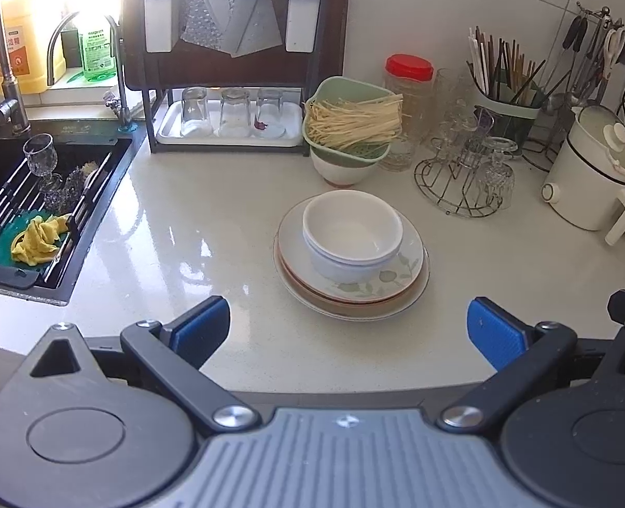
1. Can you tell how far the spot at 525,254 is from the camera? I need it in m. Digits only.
0.578
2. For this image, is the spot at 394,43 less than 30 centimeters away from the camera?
no
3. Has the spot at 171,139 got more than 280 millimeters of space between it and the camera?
yes
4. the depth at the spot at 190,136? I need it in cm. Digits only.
67.1
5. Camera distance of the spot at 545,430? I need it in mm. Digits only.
51
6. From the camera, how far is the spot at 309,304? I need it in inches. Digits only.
17.8
